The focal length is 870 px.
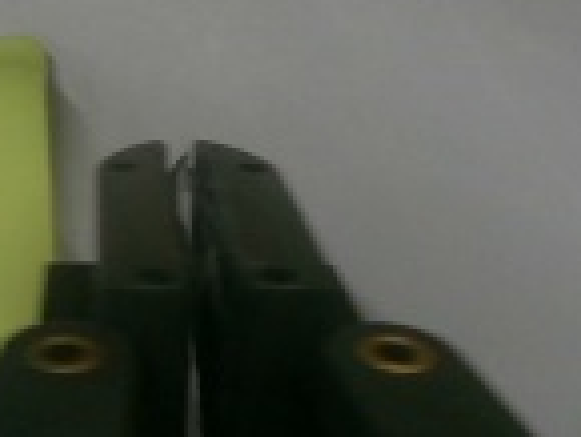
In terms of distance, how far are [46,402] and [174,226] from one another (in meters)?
0.027

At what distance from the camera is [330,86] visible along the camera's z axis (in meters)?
0.145

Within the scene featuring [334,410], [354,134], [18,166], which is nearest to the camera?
[334,410]

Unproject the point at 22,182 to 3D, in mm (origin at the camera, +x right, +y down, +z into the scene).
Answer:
(-36, -5, 114)

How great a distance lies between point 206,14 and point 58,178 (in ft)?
0.134

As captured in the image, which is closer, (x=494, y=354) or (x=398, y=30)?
(x=494, y=354)

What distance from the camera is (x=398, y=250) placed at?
0.436 feet

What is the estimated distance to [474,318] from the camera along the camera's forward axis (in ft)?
0.425

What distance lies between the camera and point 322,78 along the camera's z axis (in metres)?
0.146

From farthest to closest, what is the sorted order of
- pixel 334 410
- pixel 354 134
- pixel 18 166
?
1. pixel 354 134
2. pixel 18 166
3. pixel 334 410

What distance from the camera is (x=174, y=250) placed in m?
0.082

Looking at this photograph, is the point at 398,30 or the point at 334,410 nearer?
the point at 334,410

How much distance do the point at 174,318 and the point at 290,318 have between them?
10mm

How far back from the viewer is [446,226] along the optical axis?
136 mm

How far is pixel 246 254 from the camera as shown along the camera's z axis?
3.22 inches

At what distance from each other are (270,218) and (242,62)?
0.204 ft

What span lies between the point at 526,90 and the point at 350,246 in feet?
0.138

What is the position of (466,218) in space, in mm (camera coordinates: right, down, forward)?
(25, 0, 137)

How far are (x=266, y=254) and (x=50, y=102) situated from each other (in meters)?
0.069

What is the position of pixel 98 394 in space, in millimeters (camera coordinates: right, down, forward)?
(-14, 13, 64)

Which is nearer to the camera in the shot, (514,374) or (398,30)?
(514,374)

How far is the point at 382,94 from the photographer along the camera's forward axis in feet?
0.479

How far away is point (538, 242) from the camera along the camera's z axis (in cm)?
13.7
